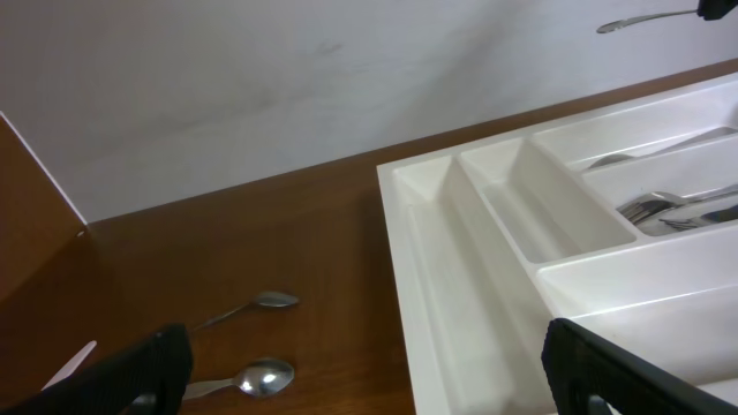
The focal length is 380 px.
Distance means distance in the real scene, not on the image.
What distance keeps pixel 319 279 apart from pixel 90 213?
529mm

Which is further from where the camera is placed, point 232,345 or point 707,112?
point 707,112

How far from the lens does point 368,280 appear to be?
1.173 feet

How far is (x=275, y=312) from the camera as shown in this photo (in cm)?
35.3

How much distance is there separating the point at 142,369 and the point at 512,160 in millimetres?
417

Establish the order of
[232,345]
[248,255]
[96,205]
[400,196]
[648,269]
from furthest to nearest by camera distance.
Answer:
[96,205], [248,255], [400,196], [232,345], [648,269]

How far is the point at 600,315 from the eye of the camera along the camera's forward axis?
265mm

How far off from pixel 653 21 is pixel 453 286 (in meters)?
0.516

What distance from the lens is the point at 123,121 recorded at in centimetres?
57.6

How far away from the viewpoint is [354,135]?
0.600 metres

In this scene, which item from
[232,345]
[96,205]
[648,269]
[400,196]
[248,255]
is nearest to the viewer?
[648,269]

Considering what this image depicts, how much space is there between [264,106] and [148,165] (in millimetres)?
225

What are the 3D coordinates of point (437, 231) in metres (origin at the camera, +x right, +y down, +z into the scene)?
(0.070, 0.024, 0.392)

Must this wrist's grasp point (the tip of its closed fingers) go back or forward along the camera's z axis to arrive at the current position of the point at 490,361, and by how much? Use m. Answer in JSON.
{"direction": "forward", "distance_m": 0.162}

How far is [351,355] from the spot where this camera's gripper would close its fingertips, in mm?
214

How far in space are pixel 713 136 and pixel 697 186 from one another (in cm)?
11.4

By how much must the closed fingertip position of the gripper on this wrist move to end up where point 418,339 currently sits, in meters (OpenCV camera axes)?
(0.030, 0.047, 0.135)

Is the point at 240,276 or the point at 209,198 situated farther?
the point at 209,198

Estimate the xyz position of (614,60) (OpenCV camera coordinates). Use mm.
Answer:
(366, -222, 556)

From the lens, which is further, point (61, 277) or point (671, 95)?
point (61, 277)

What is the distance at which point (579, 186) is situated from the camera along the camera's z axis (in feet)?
1.044

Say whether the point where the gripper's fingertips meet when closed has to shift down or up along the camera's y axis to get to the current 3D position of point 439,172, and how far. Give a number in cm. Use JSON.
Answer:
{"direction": "up", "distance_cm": 7.5}

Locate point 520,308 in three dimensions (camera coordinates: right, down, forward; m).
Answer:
(0.108, 0.072, 0.267)

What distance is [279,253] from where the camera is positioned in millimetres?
434

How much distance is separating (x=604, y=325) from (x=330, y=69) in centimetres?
46.3

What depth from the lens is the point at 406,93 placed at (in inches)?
22.42

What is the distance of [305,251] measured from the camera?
423 millimetres
